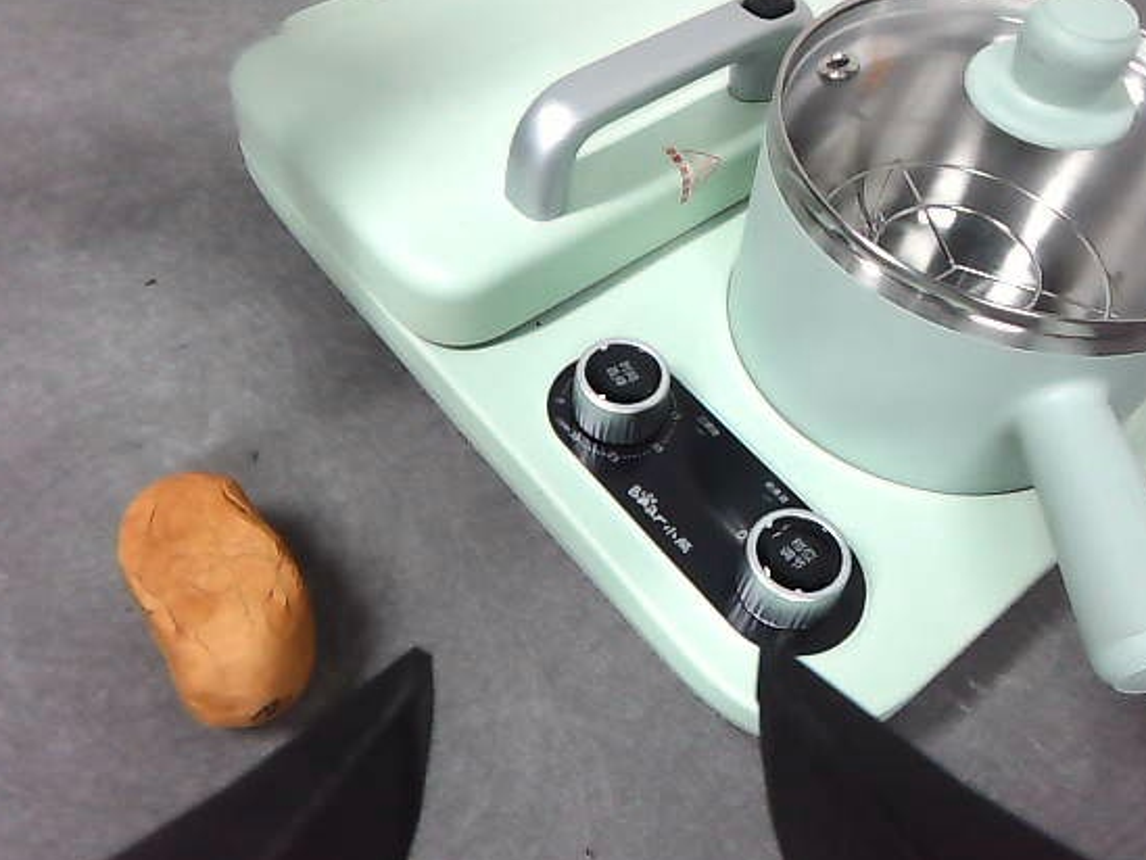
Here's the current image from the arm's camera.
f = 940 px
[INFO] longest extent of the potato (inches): 3.6
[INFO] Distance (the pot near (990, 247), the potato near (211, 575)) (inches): 11.9
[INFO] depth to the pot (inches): 14.1
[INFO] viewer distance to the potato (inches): 12.1
